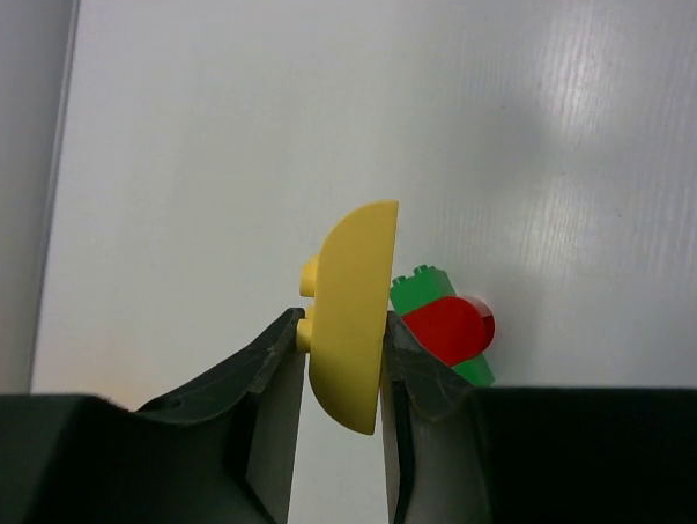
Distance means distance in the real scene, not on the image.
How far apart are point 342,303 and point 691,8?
0.262 m

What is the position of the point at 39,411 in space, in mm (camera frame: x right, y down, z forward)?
(-23, 11, 34)

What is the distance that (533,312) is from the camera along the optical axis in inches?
10.52

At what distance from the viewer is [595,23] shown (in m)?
0.260

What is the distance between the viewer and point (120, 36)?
49.5cm

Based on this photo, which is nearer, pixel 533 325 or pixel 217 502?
pixel 217 502

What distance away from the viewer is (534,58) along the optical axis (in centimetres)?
27.6

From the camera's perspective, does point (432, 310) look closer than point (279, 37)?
Yes

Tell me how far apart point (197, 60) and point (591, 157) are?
35.7cm

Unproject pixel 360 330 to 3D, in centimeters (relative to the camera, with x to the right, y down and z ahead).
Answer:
(0.3, 1.9, 12.3)

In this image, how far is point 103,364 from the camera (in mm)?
475

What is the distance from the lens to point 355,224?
12.1 centimetres

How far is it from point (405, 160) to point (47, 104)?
48.5 cm

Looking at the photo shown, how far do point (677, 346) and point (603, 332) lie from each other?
35 millimetres

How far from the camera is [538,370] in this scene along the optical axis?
26.3cm

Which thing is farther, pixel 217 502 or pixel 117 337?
pixel 117 337

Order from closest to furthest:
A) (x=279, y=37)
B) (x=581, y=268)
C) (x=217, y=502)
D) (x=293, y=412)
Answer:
(x=217, y=502) < (x=293, y=412) < (x=581, y=268) < (x=279, y=37)

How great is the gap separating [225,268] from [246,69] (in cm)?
17.5

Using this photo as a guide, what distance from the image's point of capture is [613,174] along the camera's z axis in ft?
0.822

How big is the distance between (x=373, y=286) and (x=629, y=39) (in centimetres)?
23.9

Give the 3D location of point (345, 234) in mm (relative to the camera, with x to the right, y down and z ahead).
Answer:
(-1, -7, 121)

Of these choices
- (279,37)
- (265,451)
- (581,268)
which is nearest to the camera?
(265,451)

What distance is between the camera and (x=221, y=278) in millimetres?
397
